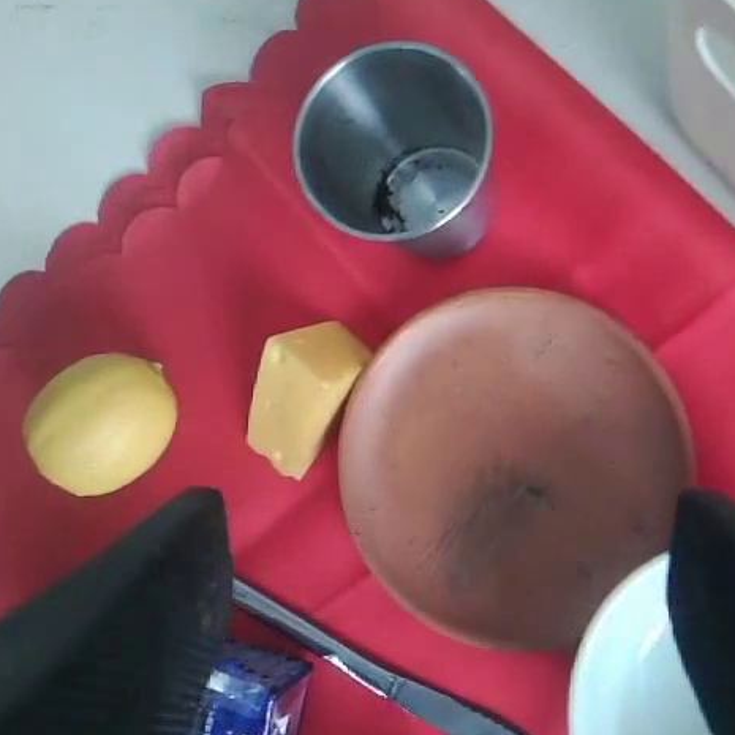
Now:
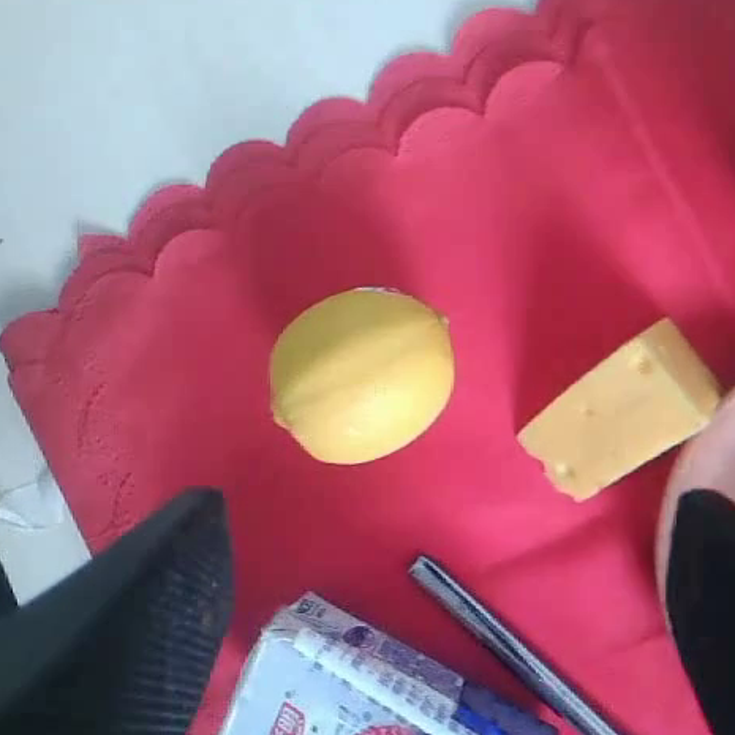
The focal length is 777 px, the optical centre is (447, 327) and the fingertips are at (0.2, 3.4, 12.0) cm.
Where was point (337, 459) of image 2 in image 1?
[91, 491]
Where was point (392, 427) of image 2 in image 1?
[126, 456]
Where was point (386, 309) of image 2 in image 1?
[96, 366]
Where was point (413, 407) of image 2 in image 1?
[138, 436]
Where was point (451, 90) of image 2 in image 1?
[151, 196]
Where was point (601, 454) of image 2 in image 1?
[293, 436]
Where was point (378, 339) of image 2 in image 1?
[87, 390]
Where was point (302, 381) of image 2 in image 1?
[37, 435]
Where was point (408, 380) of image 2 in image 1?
[121, 417]
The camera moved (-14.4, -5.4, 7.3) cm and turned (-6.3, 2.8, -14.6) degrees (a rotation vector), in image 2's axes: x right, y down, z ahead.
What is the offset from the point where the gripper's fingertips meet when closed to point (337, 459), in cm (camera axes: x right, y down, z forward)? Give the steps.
In image 1: (91, 491)
Lens distortion: small
Without the rotation = (91, 491) rotated by (6.3, -2.8, 14.6) degrees = (29, 307)
Parallax in x = 29 - 337 = -308 px
Pixels from centre = 29 - 447 = -418 px
Depth = (focal length × move right - pixels from centre × move ahead) / parallax = (777 × (-14.4) - (-418) × 7.3) / (-308) = (-11188.8 - (-3051.4)) / (-308) = -8137.4 / (-308) = 26.4 cm
Right of the camera = (x - centre x) × depth / focal length = (337 - 447) × 26.4 / 777 = -3.7 cm
Down from the camera = (y - centre y) × depth / focal length = (459 - 327) × 26.4 / 777 = 4.5 cm
Offset = (right, down, depth) - fingertips = (-3.7, 4.5, 26.4) - (0.2, 3.4, 12.0) = (-3.9, 1.1, 14.4) cm
Would the fingertips close on that exact spot? no
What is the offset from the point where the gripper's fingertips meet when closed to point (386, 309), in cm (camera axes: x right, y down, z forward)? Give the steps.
In image 1: (96, 366)
Lens distortion: small
Without the rotation = (96, 366) rotated by (6.3, -2.8, 14.6) degrees = (59, 184)
Parallax in x = 59 - 386 = -327 px
Pixels from centre = 59 - 447 = -388 px
Depth = (focal length × move right - pixels from centre × move ahead) / parallax = (777 × (-14.4) - (-388) × 7.3) / (-327) = (-11188.8 - (-2832.4)) / (-327) = -8356.4 / (-327) = 25.6 cm
Right of the camera = (x - centre x) × depth / focal length = (386 - 447) × 25.6 / 777 = -2.0 cm
Down from the camera = (y - centre y) × depth / focal length = (309 - 327) × 25.6 / 777 = -0.6 cm
Offset = (right, down, depth) - fingertips = (-2.0, -0.6, 25.6) - (0.2, 3.4, 12.0) = (-2.2, -4.0, 13.6) cm
Would the fingertips close on that exact spot? no
